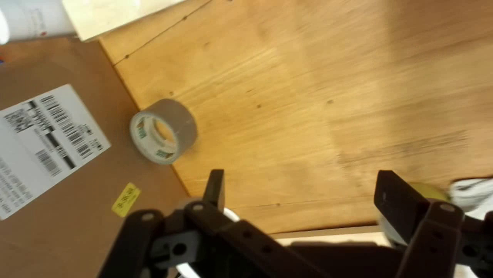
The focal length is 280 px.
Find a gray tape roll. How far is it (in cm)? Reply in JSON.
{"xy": [161, 149], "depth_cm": 47.4}
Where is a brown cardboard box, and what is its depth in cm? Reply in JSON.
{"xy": [59, 234], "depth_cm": 34.4}
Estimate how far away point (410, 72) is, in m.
0.289
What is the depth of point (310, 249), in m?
0.095
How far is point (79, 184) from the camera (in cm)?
37.1
